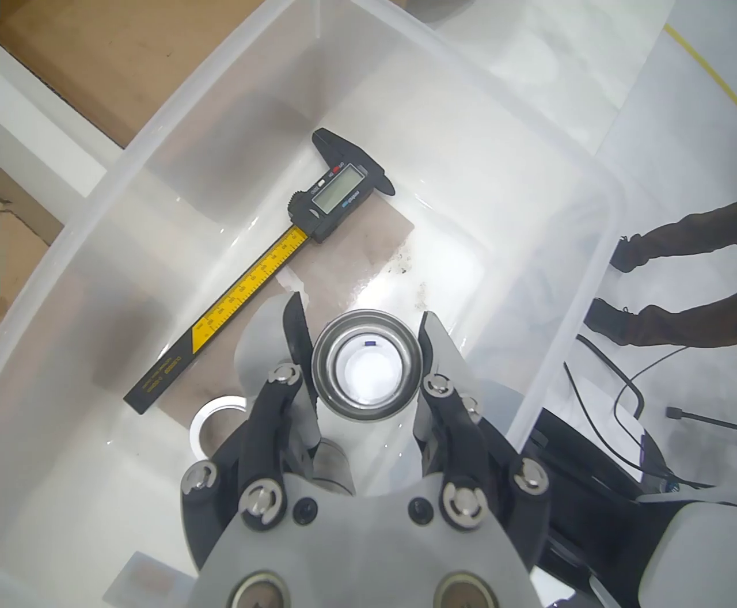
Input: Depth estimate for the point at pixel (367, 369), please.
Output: Approx. 4.2 in.
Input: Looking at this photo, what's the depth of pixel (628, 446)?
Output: Approx. 24.0 in.
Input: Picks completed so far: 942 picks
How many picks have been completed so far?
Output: 942 picks
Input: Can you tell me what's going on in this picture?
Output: A robot gripper holds a round metal object above a translucent plastic bin that contains a digital caliper and a white ring.
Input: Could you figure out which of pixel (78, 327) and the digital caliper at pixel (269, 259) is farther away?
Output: The digital caliper at pixel (269, 259).
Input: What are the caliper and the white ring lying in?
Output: A translucent plastic bin
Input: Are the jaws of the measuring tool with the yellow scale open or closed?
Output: Closed, or nearly so
